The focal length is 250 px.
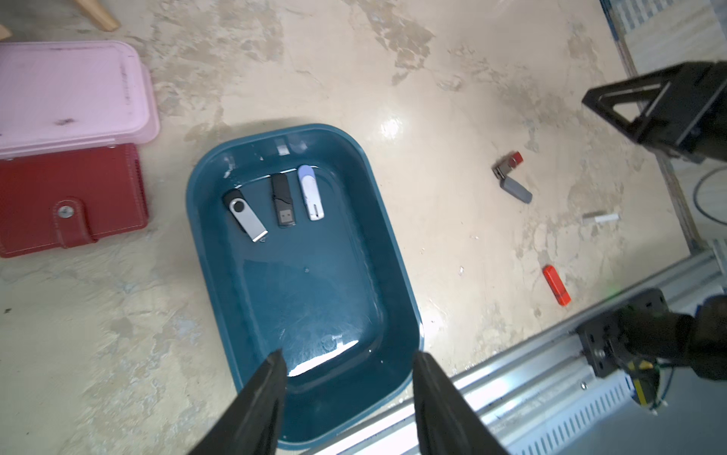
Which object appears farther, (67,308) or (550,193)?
(550,193)

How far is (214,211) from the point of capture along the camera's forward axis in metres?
0.242

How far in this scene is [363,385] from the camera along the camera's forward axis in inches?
9.85

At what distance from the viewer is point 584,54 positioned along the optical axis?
1.586 ft

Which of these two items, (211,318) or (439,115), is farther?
(439,115)

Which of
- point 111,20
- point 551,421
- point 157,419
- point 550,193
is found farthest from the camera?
point 550,193

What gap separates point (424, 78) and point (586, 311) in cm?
41.1

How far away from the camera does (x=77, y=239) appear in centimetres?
21.5

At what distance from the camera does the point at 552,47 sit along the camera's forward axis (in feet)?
1.509

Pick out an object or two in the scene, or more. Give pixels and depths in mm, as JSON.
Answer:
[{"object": "box", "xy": [315, 291], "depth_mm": 277}]

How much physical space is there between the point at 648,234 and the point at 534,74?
0.338 metres

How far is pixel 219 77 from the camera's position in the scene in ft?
0.942

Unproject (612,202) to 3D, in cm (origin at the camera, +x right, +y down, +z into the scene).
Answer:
(45.1, -3.0, 44.2)

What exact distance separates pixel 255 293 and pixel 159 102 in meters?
0.211

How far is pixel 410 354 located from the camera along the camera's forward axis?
24.2 cm

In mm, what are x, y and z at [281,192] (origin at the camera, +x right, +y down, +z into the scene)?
(-78, -30, 275)

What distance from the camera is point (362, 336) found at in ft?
0.930

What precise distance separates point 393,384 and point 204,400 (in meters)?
0.176
